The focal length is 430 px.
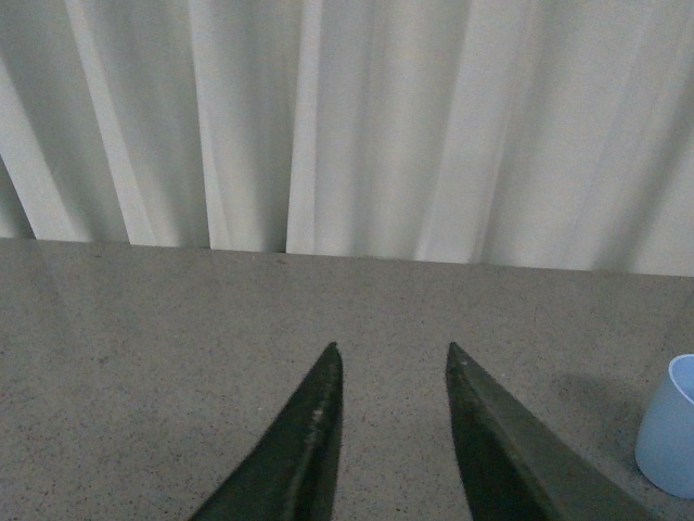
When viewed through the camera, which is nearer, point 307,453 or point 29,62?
point 307,453

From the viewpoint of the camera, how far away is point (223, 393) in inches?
17.20

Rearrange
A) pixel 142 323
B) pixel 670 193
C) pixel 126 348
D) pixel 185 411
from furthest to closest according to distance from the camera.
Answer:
pixel 670 193
pixel 142 323
pixel 126 348
pixel 185 411

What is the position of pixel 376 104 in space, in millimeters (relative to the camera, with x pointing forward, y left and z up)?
(565, -40, 212)

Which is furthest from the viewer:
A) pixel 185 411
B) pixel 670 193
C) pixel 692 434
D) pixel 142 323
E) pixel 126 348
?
pixel 670 193

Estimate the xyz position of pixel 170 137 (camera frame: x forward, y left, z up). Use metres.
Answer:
(0.611, 0.249, 0.184)

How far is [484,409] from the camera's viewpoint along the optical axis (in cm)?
7.5

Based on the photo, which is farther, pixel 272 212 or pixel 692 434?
pixel 272 212

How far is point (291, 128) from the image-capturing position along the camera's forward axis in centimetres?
61.8

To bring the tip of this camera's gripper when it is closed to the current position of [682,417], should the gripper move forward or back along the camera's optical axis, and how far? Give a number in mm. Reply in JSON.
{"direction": "forward", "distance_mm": 220}

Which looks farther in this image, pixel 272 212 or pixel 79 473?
pixel 272 212

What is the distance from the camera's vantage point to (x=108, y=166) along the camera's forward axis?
637mm

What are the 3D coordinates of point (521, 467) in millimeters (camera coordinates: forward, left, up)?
(64, -26, -30)

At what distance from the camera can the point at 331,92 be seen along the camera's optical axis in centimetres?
53.4

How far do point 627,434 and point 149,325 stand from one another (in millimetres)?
527

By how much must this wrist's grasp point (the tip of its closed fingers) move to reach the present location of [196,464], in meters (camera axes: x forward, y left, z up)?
(0.269, 0.138, -0.148)

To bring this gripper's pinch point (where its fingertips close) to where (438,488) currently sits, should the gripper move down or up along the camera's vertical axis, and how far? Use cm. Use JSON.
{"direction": "down", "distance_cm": 16.3}

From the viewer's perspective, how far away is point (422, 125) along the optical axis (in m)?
0.58

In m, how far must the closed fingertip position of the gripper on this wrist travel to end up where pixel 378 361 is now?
0.39

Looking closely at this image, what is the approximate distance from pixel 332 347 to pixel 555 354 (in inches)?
18.75

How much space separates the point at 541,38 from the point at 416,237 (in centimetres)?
30.0

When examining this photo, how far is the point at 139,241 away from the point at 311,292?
0.31 m

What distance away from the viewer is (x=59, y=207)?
65.3 centimetres

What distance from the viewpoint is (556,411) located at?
1.401 feet

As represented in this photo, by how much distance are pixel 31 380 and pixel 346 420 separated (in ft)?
1.07

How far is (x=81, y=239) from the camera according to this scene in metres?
0.70

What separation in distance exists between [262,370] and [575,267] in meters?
0.50
